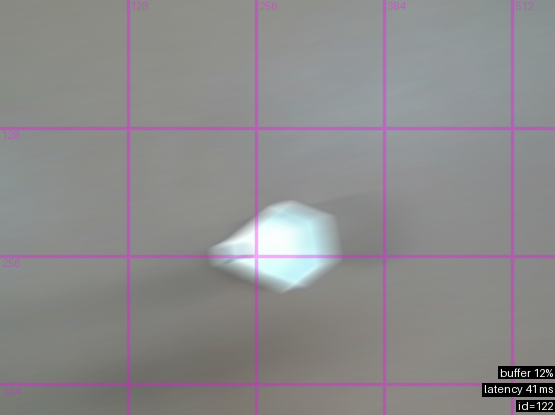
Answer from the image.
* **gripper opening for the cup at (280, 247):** 108 millimetres
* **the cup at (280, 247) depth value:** 630 millimetres
